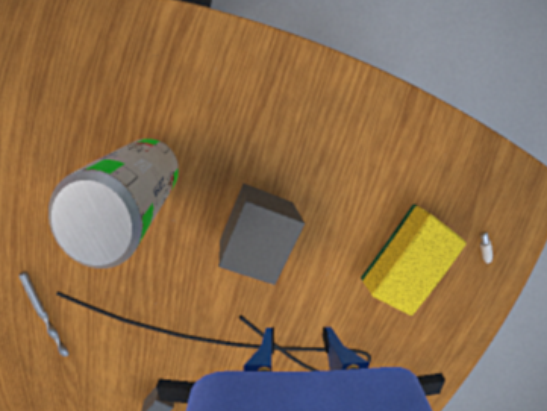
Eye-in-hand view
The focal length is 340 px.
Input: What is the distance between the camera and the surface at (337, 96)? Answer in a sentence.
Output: Seen from the camera, the surface at (337, 96) lies at a depth of 11 inches.
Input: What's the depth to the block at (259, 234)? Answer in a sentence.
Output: The block at (259, 234) has a depth from the camera of 10 inches.
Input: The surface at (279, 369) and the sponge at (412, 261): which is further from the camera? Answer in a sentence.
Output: As for the surface at (279, 369) and the sponge at (412, 261), the farther away is the surface at (279, 369).
